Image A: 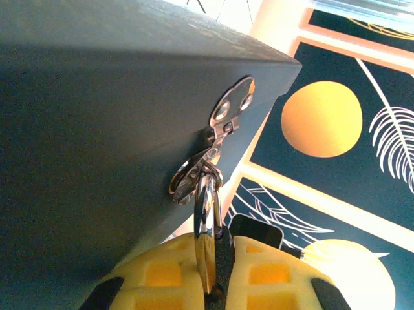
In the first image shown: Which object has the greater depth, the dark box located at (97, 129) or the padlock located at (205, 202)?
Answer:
The padlock
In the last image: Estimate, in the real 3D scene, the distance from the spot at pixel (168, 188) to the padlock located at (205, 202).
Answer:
13 mm
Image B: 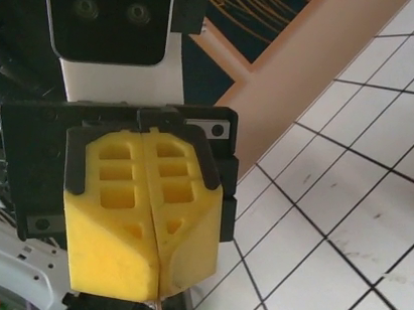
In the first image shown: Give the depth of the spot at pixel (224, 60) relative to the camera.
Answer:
65 mm
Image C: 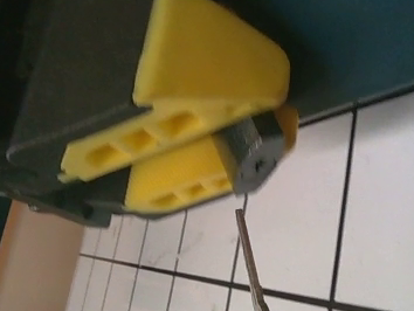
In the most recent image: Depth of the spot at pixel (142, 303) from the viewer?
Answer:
437 mm
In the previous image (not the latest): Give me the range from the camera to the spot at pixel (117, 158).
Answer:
147 mm
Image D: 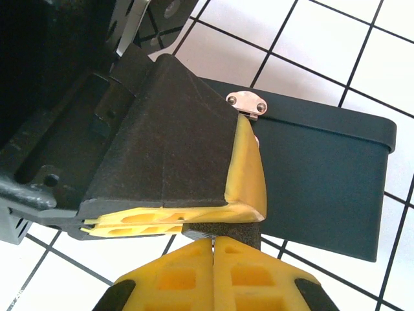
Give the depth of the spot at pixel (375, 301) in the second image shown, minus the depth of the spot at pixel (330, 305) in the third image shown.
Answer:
97 mm
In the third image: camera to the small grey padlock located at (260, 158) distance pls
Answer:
123 mm
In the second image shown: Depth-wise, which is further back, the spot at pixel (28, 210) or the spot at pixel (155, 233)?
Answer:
The spot at pixel (28, 210)
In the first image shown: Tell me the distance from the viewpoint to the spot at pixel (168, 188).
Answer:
81 mm
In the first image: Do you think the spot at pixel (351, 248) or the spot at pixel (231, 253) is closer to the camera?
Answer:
The spot at pixel (231, 253)
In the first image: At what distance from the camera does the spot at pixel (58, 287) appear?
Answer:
60 mm
